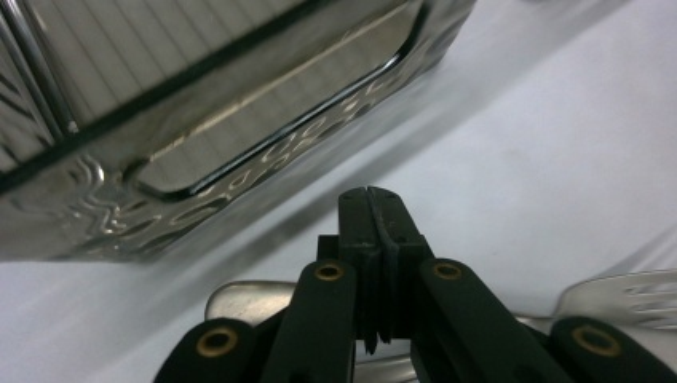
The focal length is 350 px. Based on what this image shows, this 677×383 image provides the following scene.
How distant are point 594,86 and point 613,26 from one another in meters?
0.03

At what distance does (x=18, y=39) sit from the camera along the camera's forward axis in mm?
139

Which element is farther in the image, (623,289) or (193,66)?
(623,289)

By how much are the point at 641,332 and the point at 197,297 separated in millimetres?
144

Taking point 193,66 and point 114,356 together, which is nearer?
point 193,66

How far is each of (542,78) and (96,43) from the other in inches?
7.28

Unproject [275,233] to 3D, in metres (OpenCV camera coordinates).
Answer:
(-0.023, 0.015, 0.126)

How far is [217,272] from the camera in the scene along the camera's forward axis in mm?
122

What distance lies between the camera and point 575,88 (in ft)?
0.47

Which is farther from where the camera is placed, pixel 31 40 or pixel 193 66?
pixel 31 40

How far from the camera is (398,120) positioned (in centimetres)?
13.8

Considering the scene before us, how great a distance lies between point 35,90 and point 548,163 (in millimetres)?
205

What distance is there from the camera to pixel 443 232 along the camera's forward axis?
12.9 centimetres

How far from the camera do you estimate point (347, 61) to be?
0.14 metres

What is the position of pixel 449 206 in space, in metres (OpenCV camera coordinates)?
(0.042, 0.006, 0.131)

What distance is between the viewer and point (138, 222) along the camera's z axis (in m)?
0.09

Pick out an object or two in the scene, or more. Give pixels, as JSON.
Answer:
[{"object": "metal handle", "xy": [241, 297]}]

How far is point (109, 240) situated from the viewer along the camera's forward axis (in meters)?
0.09
